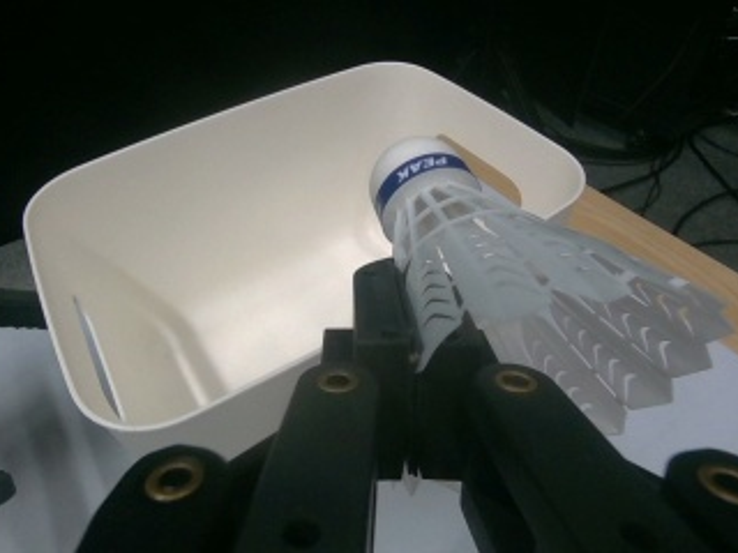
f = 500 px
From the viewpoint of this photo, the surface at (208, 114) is 129.7 cm away.
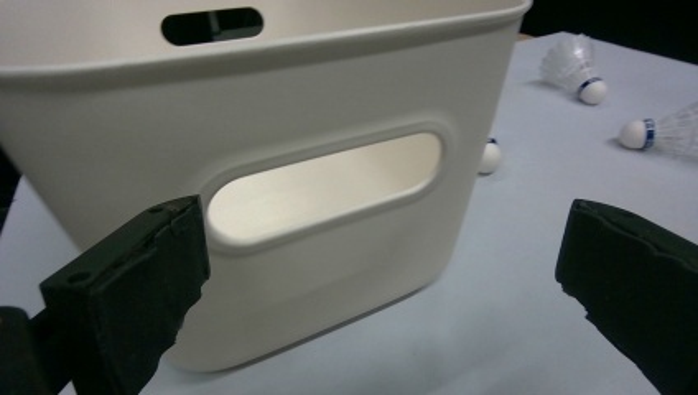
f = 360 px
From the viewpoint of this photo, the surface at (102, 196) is 10.2 cm away.
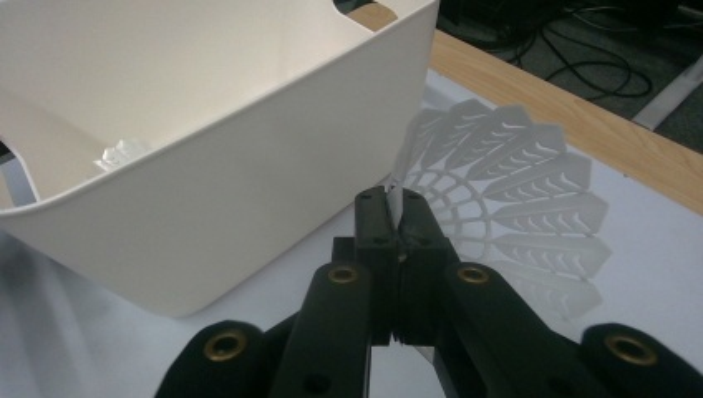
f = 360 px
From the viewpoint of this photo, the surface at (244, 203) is 19.3 cm away.
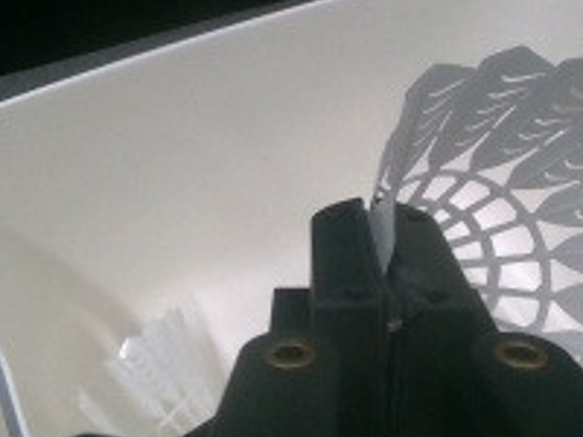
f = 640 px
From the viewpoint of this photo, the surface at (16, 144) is 21.8 cm away.
